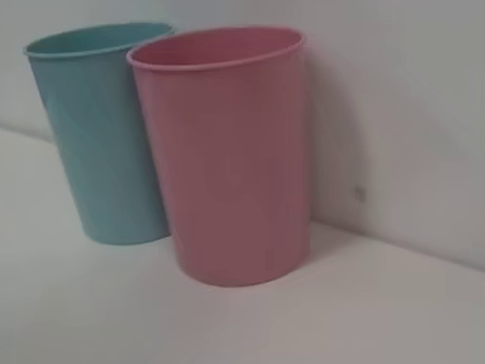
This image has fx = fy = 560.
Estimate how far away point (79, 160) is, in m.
0.606
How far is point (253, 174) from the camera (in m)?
0.504
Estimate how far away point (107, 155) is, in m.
0.592
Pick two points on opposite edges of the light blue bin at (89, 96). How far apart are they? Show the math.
Real size ≈ 26.0 cm
Edges: (98, 26), (98, 241)
Size in pixels = 241 − 26 = 215 px
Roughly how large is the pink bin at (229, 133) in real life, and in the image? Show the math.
Real size ≈ 26.5 cm
Edges: (215, 30), (229, 285)
Size in pixels = √((229 − 215)² + (285 − 30)²) = 255 px
